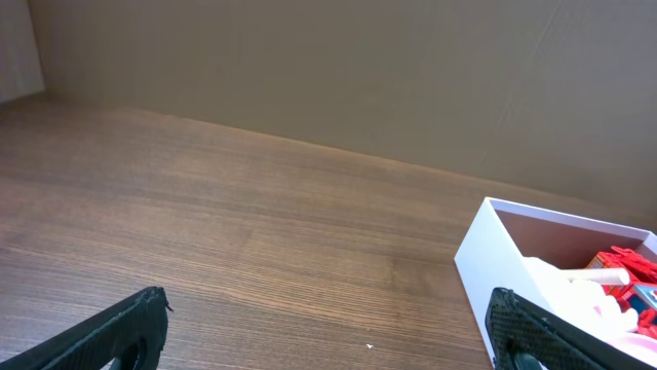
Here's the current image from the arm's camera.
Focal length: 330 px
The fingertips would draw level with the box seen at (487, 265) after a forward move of 18.8 cm.
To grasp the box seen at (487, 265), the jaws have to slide right.
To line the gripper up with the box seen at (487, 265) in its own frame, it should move 15.5 cm right and 14.2 cm down.
